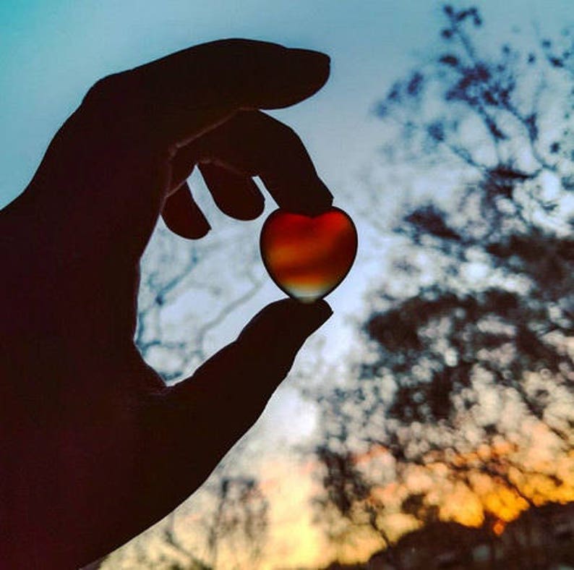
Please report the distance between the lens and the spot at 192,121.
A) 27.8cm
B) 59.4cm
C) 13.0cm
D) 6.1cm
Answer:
A) 27.8cm
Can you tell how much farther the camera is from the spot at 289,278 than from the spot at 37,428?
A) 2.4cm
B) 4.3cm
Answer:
B) 4.3cm
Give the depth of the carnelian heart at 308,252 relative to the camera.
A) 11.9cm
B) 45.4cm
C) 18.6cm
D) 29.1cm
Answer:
D) 29.1cm
